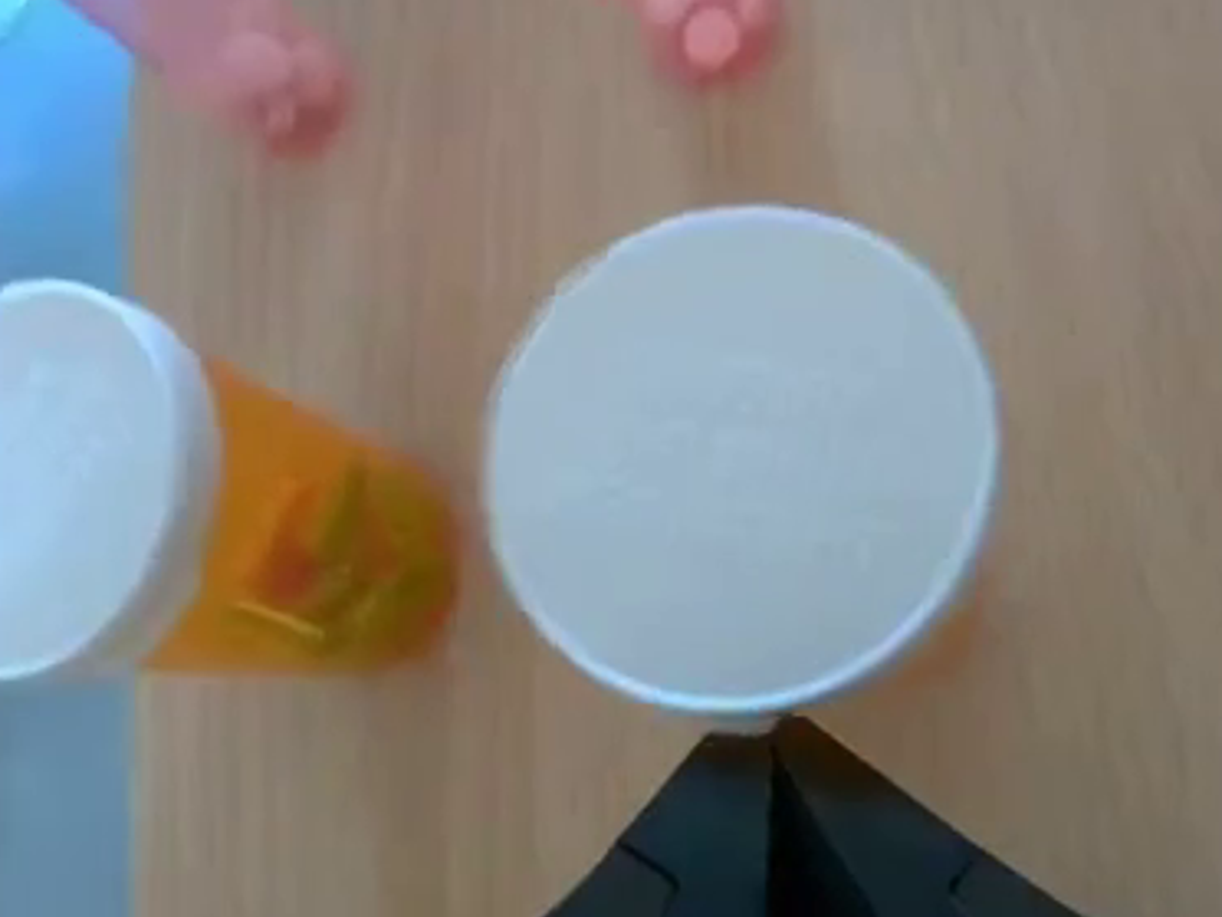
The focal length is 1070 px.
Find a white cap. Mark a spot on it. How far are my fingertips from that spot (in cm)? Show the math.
Where the fingertips would meet: at (767, 770), depth: about 11.0 cm
White cap: at (44, 445), depth: about 12.7 cm
Forward = object depth - fingertip depth = 12.7 - 11.0 = 1.7 cm
Right of the fingertips: about -8.5 cm
Down from the fingertips: about -3.6 cm
Straight-line distance = sqrt(forward^2 + right^2 + down^2) = sqrt(1.7^2 + (-8.5)^2 + (-3.6)^2) = 9.4 cm
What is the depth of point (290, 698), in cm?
18.6
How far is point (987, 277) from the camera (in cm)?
15.8
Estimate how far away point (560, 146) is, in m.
0.18
